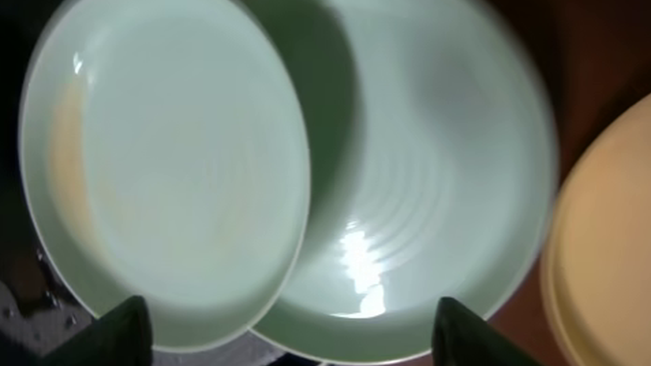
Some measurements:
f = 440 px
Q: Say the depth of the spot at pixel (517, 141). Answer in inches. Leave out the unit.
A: 8.2
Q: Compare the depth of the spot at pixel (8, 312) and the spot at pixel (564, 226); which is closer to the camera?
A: spot at pixel (564, 226)
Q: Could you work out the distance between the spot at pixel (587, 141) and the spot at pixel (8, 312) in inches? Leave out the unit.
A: 14.3
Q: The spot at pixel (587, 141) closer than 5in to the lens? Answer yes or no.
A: no
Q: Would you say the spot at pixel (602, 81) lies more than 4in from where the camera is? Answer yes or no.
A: yes
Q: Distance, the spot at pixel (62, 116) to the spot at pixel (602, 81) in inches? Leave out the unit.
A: 11.0
